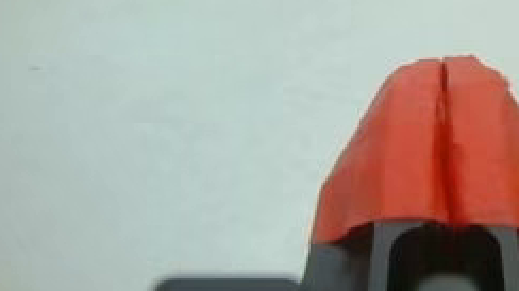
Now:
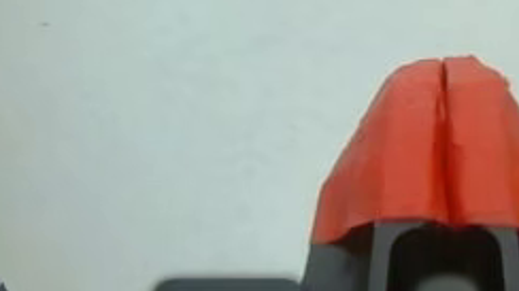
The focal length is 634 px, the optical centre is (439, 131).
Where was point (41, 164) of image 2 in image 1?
[28, 211]
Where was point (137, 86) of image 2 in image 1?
[123, 132]
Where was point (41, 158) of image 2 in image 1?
[28, 204]
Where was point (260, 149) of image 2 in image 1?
[242, 197]
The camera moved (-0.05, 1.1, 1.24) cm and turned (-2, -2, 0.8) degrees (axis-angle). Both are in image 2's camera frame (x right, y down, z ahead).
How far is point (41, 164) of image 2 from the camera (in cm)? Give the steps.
Same point in image 1: (28, 211)
Lens distortion: small
With the camera's turn undone = (28, 211) rotated by (2, 2, -0.8) degrees = (61, 193)
Disparity in y = 193 - 164 = 29 px
Pixels from centre = 193 - 131 = 62 px
Depth = (focal length · move down - pixels from centre · move ahead) / disparity = (634 · 1.1 - 62 · 1.24) / 29 = (697.4 - 76.88) / 29 = 620.52 / 29 = 21.4 cm
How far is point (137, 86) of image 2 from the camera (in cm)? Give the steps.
Same point in image 1: (123, 132)
Lens distortion: small
With the camera's turn undone = (123, 132) rotated by (2, 2, -0.8) degrees = (150, 114)
Disparity in y = 114 - 86 = 28 px
Pixels from centre = 114 - 131 = -17 px
Depth = (focal length · move down - pixels from centre · move ahead) / disparity = (634 · 1.1 - (-17) · 1.24) / 28 = (697.4 - (-21.08)) / 28 = 718.48 / 28 = 25.7 cm
